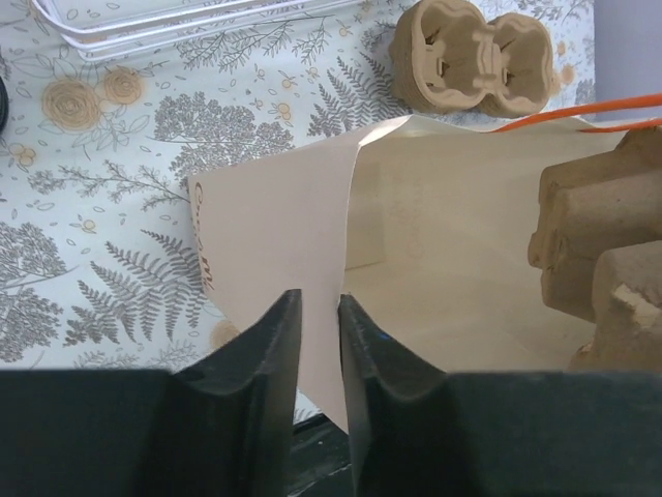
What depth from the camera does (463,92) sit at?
43.2 cm

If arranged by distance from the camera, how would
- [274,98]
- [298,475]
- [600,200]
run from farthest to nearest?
[298,475], [274,98], [600,200]

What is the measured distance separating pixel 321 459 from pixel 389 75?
1.432 feet

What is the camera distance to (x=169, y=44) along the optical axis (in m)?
0.341

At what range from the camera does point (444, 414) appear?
1.27 inches

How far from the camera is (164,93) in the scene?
0.343m

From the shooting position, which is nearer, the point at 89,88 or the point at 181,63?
the point at 89,88

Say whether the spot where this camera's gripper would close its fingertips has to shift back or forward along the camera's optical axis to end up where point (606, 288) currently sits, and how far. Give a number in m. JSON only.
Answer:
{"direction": "back", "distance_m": 0.022}

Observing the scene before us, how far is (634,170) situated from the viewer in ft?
0.590

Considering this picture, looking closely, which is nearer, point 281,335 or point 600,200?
point 281,335

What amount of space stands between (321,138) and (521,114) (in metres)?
0.235

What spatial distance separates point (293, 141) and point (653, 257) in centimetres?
32.8

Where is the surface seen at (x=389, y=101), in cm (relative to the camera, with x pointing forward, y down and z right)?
(45.3, -16.8, 7.5)

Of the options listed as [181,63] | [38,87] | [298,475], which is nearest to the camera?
[38,87]

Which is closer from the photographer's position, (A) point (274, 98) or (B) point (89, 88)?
(B) point (89, 88)

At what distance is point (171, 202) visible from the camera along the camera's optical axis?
1.159 feet

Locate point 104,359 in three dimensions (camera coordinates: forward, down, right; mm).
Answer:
(340, 91, -184)

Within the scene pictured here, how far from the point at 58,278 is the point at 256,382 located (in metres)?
0.319

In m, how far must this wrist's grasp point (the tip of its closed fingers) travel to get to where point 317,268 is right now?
0.012

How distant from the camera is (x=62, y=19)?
0.303 meters

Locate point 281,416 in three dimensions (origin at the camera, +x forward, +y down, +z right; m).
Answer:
(0.077, 0.031, -0.008)

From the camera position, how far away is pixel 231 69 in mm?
367

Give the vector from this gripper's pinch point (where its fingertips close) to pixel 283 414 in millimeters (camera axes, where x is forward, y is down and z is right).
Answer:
(-68, 15, -6)

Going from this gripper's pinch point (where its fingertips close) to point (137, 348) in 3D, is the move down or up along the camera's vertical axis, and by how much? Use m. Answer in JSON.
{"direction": "down", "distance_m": 0.066}

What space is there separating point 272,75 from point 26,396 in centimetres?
39.8

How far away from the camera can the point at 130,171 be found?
33.6 centimetres

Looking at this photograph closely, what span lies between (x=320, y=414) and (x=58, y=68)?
0.402 m
